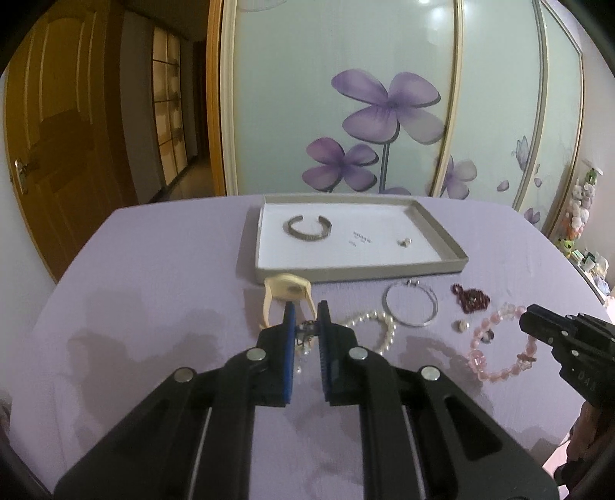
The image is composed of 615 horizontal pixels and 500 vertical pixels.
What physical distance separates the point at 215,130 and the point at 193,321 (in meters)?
0.628

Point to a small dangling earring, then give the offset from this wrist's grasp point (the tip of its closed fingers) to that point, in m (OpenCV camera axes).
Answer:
(305, 335), offset (-0.001, 0.010, -0.012)

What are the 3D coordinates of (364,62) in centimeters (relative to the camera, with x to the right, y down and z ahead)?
(18.6, -60.5, 56.5)

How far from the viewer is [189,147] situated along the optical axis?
298.0 centimetres

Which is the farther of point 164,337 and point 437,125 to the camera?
point 437,125

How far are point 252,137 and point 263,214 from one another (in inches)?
17.15

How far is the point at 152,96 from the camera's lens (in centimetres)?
163.4

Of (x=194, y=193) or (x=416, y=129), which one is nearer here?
(x=416, y=129)

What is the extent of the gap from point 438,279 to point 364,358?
267mm

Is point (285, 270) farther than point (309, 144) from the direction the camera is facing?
No

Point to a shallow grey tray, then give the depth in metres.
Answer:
(442, 235), 0.349 metres

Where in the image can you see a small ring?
[404, 241]

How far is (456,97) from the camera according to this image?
2.057ft

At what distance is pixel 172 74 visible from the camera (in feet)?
6.437

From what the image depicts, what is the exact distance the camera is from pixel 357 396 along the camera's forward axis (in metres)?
0.068

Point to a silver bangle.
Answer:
[410,306]

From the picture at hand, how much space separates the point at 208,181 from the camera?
102.98 inches

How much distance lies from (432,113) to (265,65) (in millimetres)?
616

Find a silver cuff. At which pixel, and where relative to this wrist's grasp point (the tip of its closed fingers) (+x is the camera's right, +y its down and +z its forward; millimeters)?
(308, 228), offset (2, -70, 241)

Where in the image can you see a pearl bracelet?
(379, 327)

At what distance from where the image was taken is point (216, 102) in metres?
0.573

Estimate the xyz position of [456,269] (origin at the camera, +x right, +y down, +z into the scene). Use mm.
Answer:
(216, 27, 291)

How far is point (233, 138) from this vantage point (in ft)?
2.189
